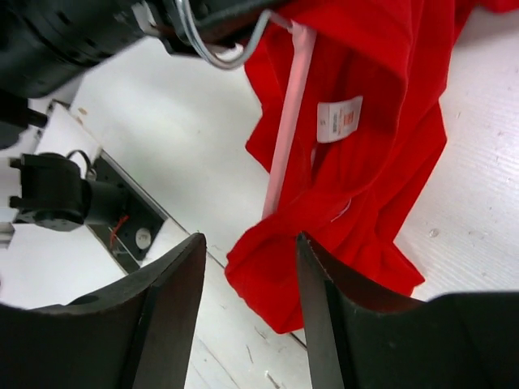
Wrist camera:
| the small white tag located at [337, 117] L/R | right |
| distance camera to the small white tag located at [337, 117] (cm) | 18.0 |
